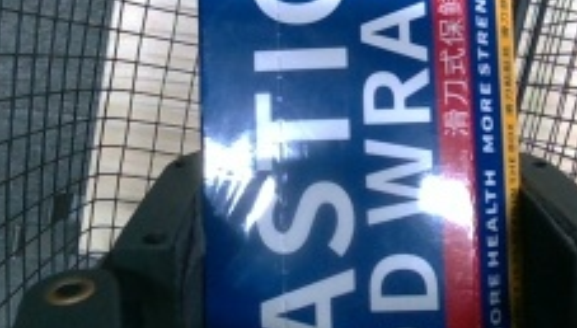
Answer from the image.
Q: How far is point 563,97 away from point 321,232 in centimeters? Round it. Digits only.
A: 27
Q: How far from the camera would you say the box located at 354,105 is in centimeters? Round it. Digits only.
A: 8
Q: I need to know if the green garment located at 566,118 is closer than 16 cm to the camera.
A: No green garment visible
